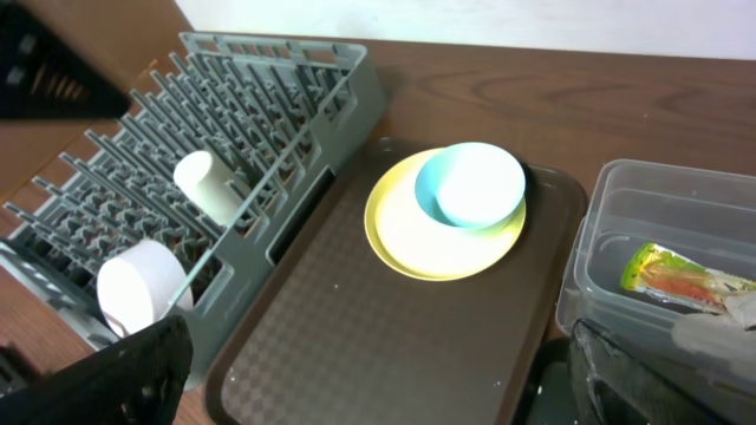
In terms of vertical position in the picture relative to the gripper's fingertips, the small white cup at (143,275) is further up.
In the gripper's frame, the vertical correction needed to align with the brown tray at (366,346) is 22.1 cm down.
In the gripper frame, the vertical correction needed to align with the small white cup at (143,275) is 15.5 cm down.
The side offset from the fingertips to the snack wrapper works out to 25.4 cm right.
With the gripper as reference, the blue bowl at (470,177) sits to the right.
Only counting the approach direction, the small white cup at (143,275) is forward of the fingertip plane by 25.9 cm.
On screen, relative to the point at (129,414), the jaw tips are higher.
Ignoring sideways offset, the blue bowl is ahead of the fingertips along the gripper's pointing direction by 37.4 cm.
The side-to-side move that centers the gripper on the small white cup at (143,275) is 24.3 cm left.
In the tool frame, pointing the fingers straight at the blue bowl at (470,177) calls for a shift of 11.5 cm right and 8.7 cm down.
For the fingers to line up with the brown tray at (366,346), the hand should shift 1.0 cm left.
